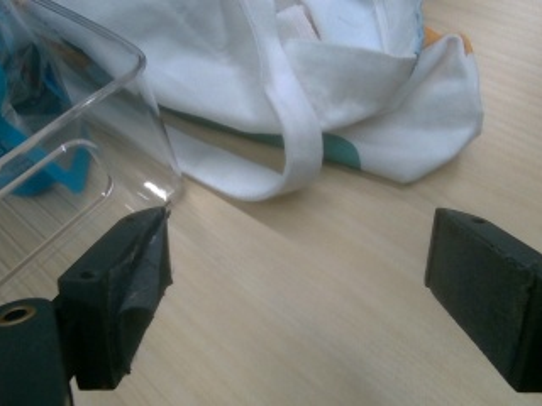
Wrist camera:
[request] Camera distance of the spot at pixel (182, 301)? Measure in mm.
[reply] 167
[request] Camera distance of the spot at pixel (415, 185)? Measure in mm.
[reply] 196
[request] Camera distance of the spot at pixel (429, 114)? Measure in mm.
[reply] 190
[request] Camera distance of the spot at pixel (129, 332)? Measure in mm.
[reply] 70
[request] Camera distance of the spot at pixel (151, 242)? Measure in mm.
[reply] 83
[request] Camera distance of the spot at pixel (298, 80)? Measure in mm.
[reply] 178
